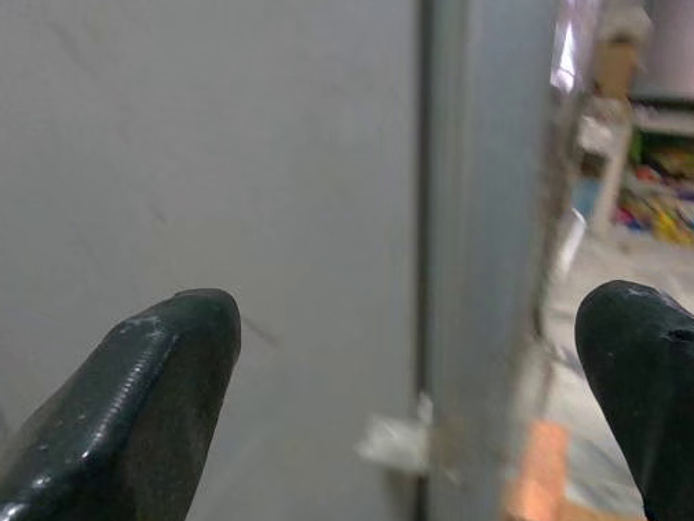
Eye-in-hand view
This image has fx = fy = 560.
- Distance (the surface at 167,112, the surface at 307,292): 0.103 meters
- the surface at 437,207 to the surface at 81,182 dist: 0.199 meters
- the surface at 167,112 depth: 0.258 meters
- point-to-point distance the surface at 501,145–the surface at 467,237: 0.039 meters
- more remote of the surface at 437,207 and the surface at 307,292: The surface at 307,292
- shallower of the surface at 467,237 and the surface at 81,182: The surface at 467,237
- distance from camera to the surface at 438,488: 0.303 meters
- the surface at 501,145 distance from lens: 0.200 meters
